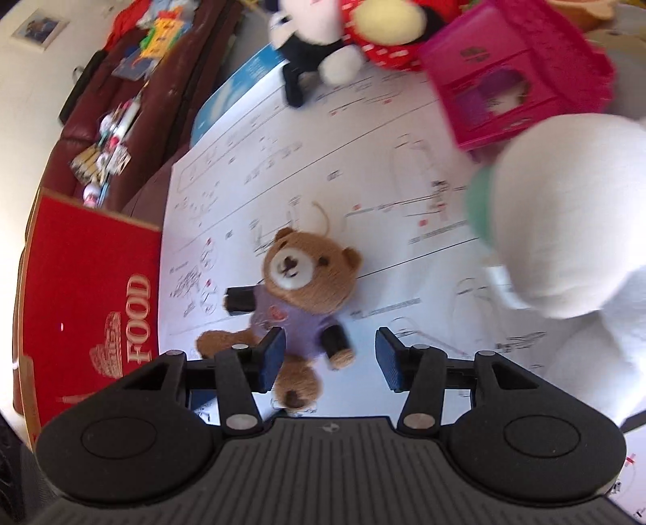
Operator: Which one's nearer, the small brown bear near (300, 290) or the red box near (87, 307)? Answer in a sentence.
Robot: The small brown bear is nearer the lens.
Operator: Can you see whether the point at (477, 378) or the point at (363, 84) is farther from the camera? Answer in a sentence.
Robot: That would be the point at (363, 84).
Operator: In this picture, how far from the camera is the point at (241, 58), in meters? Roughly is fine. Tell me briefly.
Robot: About 1.49 m from the camera.
